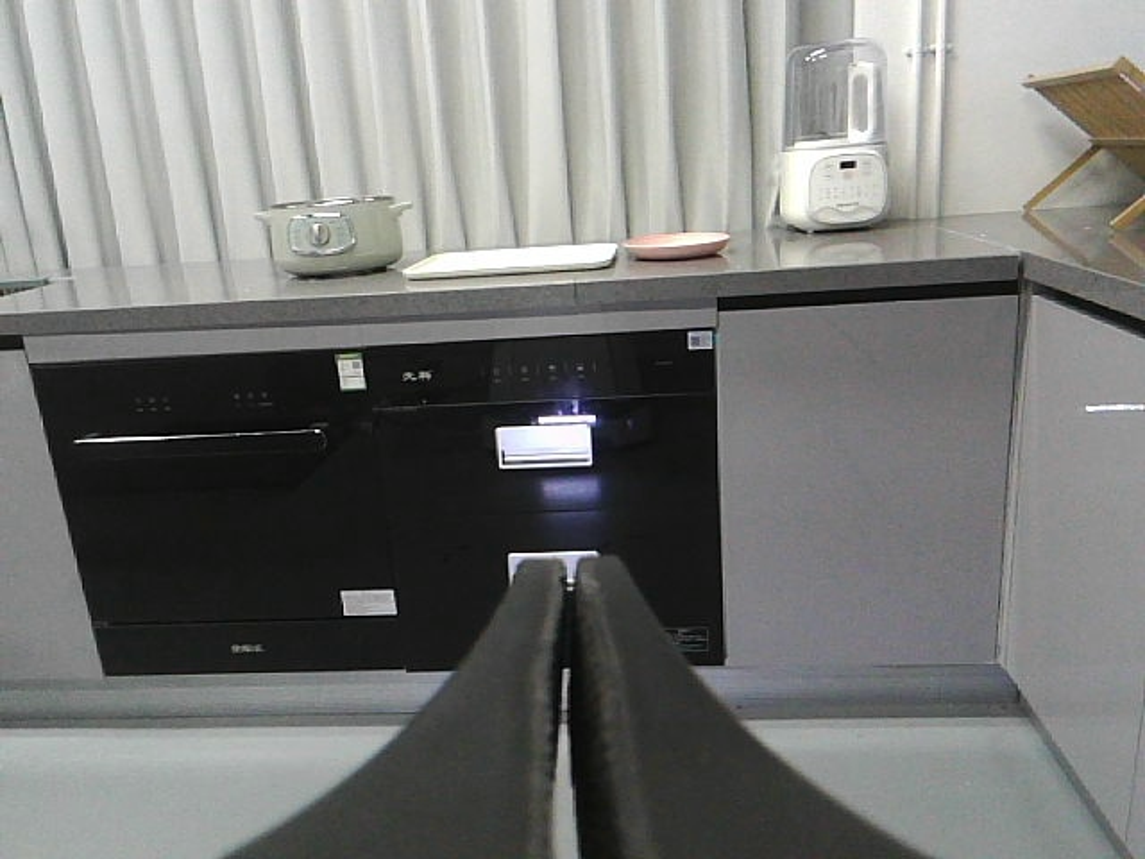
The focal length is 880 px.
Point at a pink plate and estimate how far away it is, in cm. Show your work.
Position in the image: (662, 246)
Endpoints: (625, 246), (725, 246)
Apparent size = 725 - 625 = 100 px
True size ≈ 18.6 cm
Depth = focal length * true size / apparent size = 880 * 18.6 / 100 = 163.7 cm
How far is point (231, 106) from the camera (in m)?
2.025
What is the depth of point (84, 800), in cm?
154.9
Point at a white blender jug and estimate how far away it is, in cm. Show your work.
Position in the image: (832, 161)
Endpoints: (833, 43), (833, 228)
Apparent size = 228 - 43 = 185 px
True size ≈ 36.4 cm
Depth = focal length * true size / apparent size = 880 * 36.4 / 185 = 173.1 cm
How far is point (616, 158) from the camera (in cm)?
195.2
